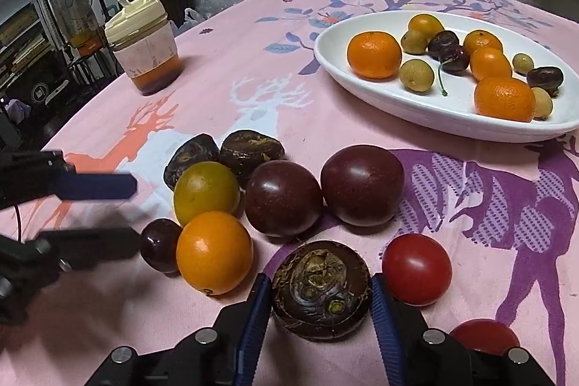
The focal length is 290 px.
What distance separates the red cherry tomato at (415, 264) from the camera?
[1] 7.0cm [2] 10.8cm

[2]

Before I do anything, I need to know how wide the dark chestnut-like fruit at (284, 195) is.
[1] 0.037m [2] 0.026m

[1]

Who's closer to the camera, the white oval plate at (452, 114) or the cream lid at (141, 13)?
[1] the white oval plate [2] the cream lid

[1]

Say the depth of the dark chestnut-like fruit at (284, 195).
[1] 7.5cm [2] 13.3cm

[2]

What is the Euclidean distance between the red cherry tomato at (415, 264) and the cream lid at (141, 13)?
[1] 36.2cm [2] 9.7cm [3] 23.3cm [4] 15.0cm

[1]

